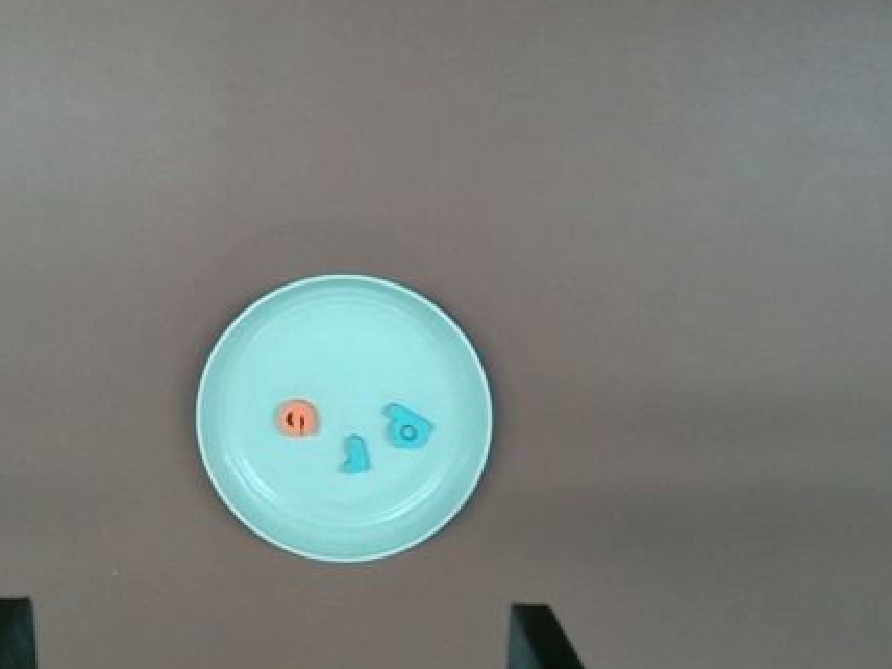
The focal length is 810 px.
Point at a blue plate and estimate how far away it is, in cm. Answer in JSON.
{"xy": [372, 482], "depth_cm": 56.6}
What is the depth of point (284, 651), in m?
0.592
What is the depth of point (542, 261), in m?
0.545
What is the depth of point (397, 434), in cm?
55.8
